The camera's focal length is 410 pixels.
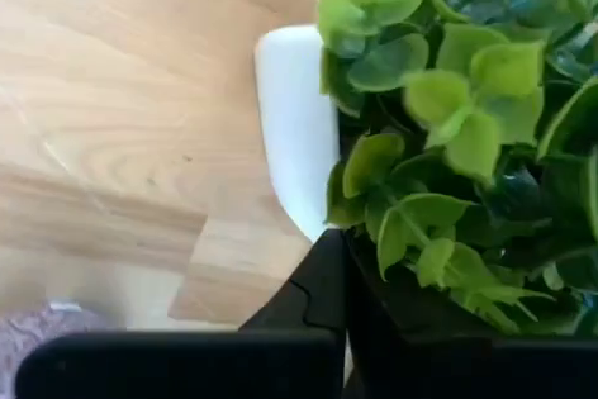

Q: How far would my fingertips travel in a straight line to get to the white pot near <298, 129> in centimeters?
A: ~6.1 centimeters
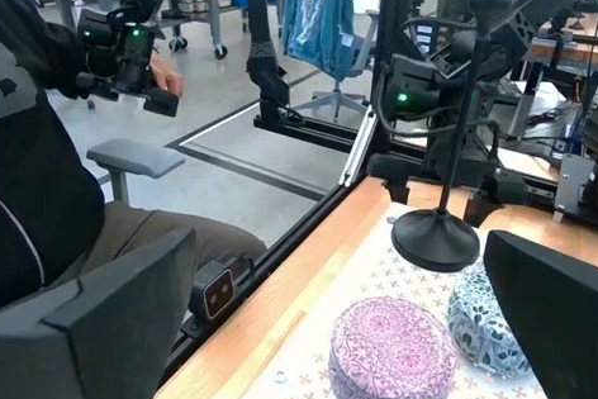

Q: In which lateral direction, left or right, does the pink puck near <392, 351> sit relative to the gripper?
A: Right
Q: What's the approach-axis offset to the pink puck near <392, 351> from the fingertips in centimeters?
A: ~5.9 centimeters
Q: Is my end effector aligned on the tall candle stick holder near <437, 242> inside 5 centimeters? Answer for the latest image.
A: No
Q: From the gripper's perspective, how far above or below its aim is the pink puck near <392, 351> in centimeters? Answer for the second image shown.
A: Down by 9.2 centimeters
